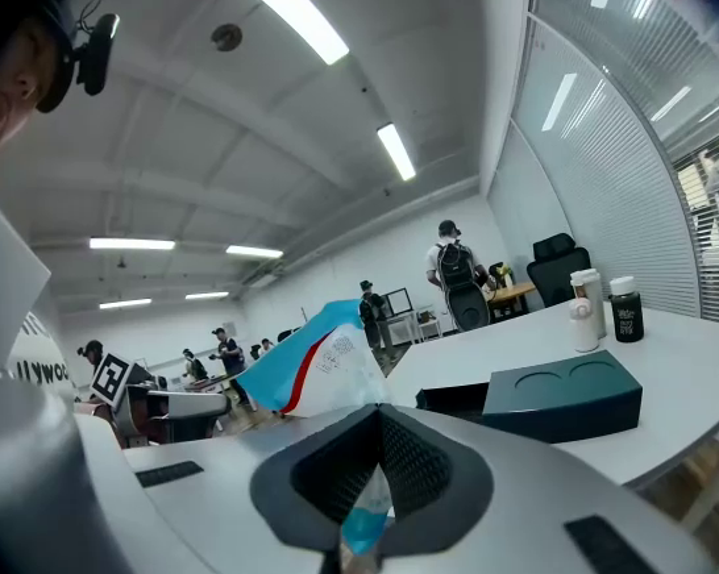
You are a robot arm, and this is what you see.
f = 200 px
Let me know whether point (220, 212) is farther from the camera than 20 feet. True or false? false
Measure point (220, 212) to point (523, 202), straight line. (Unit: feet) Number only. 15.3
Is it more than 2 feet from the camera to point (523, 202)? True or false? true
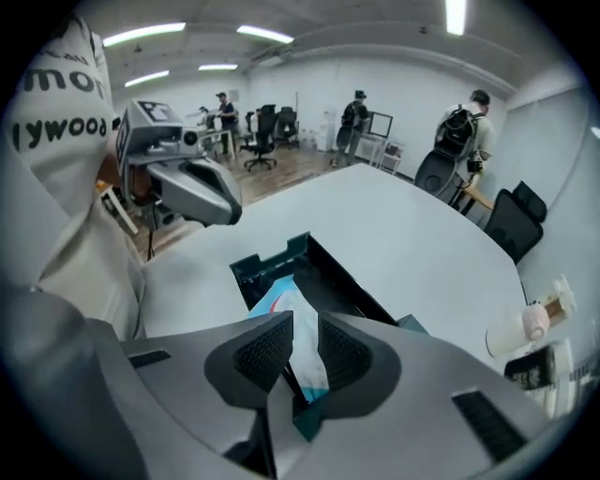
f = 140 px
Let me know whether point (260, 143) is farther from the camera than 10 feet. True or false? false
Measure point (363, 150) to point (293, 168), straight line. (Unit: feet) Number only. 5.8
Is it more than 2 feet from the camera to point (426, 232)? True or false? false
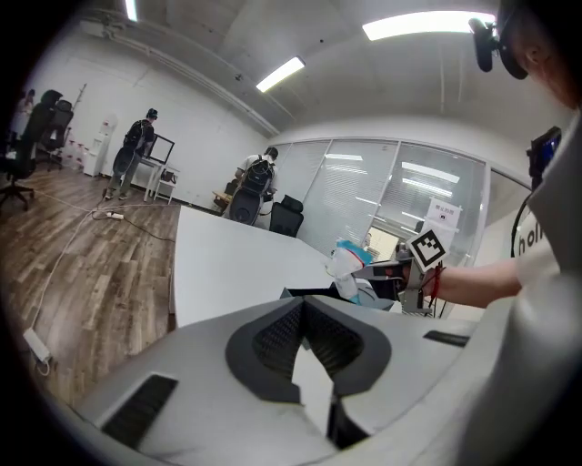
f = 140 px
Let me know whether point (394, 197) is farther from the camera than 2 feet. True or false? true
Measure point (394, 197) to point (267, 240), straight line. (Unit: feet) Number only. 4.7
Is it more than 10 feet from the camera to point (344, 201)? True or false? false
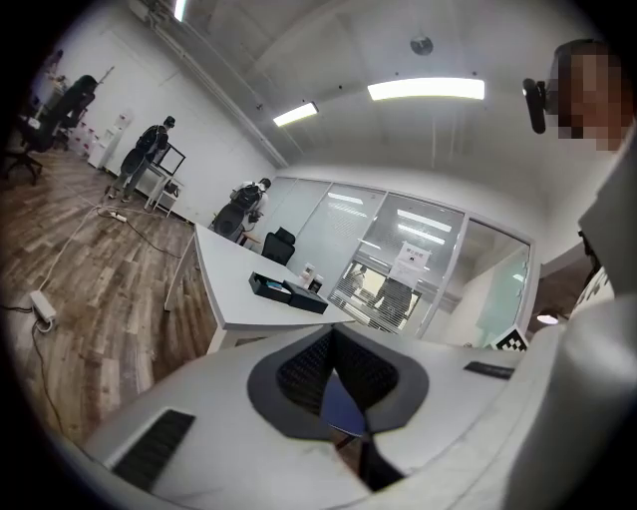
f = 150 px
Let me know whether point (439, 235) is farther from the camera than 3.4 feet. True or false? true
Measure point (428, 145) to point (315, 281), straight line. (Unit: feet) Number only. 9.8
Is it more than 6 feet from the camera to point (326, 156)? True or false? true
